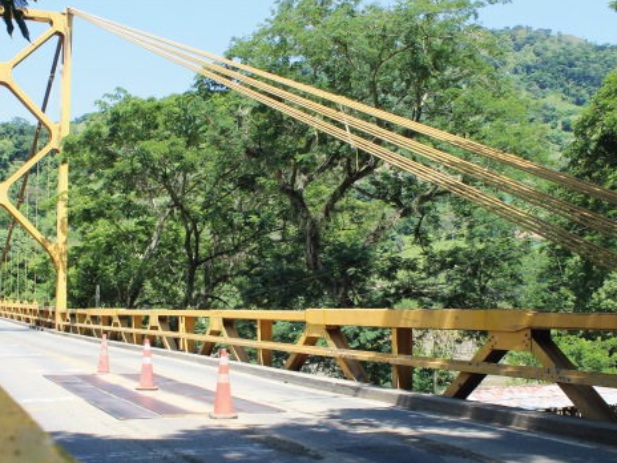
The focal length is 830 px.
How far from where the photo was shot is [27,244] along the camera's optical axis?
255ft

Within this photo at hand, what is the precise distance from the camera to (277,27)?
24.8m

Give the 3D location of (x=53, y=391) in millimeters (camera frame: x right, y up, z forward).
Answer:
(-3328, -2093, 10726)

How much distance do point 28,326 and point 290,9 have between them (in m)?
20.6

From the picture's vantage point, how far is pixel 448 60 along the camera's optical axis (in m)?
23.3

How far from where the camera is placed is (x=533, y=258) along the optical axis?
24.7 meters

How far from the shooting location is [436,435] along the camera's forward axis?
7.63 meters

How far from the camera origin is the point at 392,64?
23452 millimetres

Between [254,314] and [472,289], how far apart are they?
11514mm

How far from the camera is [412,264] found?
25.0 metres

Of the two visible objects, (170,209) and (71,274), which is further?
(71,274)

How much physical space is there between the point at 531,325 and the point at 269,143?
17413 millimetres

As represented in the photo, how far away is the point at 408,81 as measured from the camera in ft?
77.8

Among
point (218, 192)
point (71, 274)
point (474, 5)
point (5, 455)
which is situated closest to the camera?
point (5, 455)

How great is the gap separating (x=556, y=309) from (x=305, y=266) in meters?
7.68

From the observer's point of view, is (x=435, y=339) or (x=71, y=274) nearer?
(x=435, y=339)

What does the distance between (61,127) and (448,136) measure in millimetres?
24132

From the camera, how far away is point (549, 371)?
7790 mm

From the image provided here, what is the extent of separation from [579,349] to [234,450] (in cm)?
3569

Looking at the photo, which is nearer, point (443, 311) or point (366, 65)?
point (443, 311)

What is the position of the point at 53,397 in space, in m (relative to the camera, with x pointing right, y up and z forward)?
(-3.14, -2.04, 10.13)

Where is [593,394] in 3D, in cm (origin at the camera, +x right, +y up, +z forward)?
(271, -155, 795)

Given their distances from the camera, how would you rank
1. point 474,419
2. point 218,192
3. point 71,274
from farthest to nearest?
point 71,274 → point 218,192 → point 474,419
